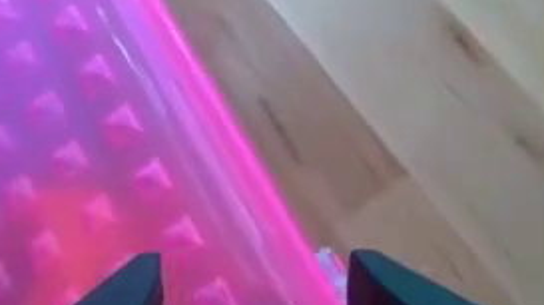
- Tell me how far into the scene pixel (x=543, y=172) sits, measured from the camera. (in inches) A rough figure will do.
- Roughly 8 inches from the viewpoint.
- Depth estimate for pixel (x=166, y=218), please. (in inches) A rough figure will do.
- 6 inches, roughly.
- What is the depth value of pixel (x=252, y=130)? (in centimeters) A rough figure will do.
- About 23 centimeters.
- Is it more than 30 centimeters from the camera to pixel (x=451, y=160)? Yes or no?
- no
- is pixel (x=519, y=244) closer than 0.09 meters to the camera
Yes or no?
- no
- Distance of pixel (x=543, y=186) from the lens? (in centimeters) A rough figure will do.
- 21 centimeters from the camera.
